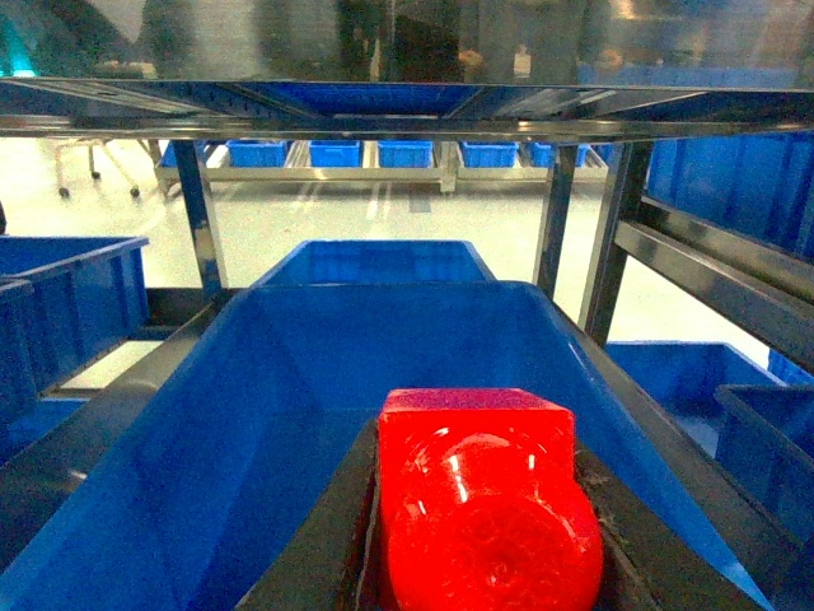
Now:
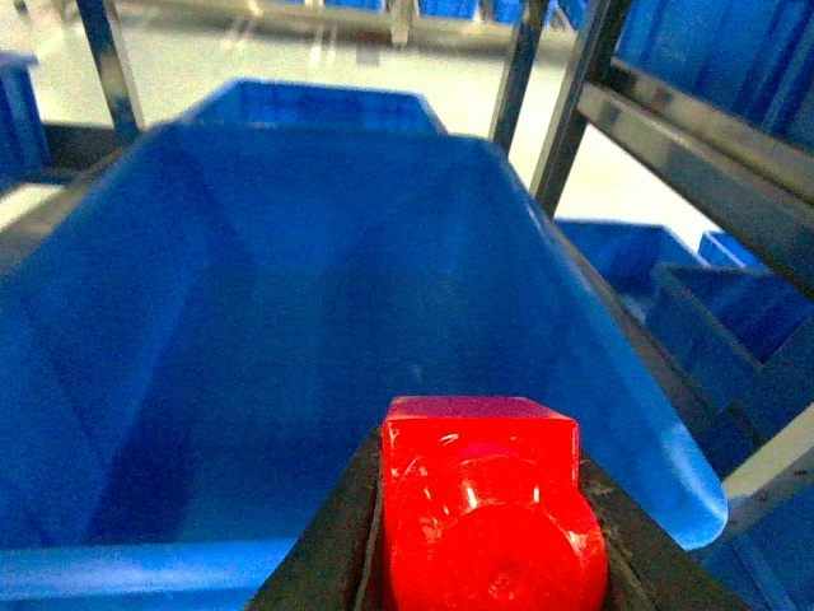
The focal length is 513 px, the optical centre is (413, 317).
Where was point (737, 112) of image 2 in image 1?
[768, 241]
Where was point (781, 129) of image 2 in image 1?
[812, 254]
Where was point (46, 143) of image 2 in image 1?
[147, 305]
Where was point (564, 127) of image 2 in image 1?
[604, 260]
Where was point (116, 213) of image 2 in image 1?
[207, 371]
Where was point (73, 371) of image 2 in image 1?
[164, 516]
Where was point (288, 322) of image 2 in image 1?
hidden
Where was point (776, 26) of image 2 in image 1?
[788, 165]
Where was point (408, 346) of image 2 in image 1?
hidden
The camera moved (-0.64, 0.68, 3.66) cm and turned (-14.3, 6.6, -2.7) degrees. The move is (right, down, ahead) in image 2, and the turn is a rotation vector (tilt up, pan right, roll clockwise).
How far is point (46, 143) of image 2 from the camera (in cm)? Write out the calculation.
In image 1: (147, 305)
Lens distortion: small
Without the rotation = (147, 305) rotated by (14.3, -6.6, 2.7) degrees = (57, 152)
Disparity in x = 57 - 46 = 11 px
Pixels from centre = 57 - 413 = -356 px
Depth = (focal length * move right - pixels from centre * move ahead) / disparity = (513 * (-0.64) - (-356) * 3.66) / 11 = (-328.32 - (-1302.96)) / 11 = 974.64 / 11 = 88.6 cm
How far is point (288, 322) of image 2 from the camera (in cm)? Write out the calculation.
In image 1: hidden, so can't triangulate
Depth by eye ~ 52.3 cm
